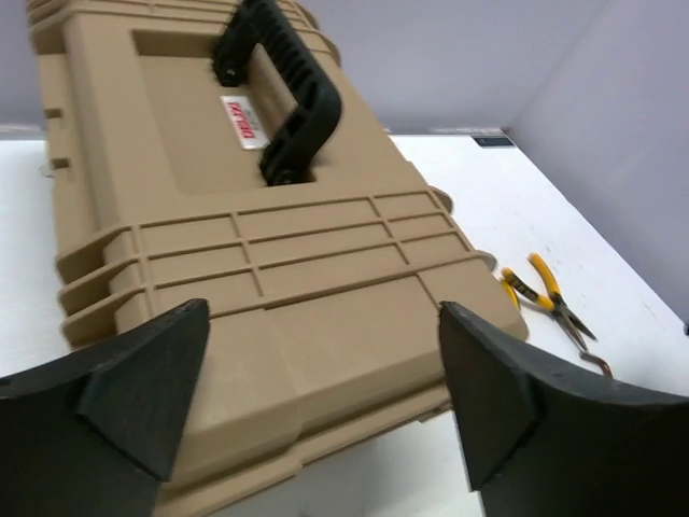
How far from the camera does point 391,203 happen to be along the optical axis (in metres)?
0.26

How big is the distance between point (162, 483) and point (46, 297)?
0.34m

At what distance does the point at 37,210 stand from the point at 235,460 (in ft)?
1.32

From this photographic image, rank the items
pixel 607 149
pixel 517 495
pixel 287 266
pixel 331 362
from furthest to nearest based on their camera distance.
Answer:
pixel 607 149
pixel 287 266
pixel 331 362
pixel 517 495

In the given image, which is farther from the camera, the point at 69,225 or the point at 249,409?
the point at 69,225

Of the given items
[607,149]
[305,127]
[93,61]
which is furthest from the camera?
[607,149]

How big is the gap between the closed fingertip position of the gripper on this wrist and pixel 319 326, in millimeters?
46

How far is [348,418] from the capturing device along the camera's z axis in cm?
19.3

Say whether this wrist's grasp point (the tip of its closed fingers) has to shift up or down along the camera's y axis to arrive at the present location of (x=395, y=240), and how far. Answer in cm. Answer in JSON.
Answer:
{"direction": "up", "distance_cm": 2.9}

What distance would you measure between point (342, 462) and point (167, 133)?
30.5 cm

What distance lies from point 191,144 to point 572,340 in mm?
538

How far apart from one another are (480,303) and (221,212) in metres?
0.15

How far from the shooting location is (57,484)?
0.07 metres

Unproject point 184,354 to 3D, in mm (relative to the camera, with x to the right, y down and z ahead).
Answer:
(-46, 28, 127)

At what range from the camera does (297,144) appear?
24.6cm

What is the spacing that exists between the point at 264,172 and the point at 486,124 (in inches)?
30.59

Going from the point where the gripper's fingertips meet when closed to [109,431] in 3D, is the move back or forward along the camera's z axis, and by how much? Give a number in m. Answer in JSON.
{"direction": "back", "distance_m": 0.063}

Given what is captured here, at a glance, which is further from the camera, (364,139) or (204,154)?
(364,139)

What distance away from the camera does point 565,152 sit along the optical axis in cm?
86.3

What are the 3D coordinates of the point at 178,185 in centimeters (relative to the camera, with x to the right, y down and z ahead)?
(-9.4, -4.6, 25.0)

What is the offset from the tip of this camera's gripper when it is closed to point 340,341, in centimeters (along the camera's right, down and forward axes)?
(0.7, 1.9, 4.3)

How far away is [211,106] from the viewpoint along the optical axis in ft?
0.99

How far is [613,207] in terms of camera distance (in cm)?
80.1

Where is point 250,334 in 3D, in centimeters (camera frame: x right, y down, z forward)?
(-3.7, 3.1, 18.0)

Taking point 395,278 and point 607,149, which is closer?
point 395,278

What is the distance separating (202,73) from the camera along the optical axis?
1.060 ft

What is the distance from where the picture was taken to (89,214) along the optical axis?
0.743 feet
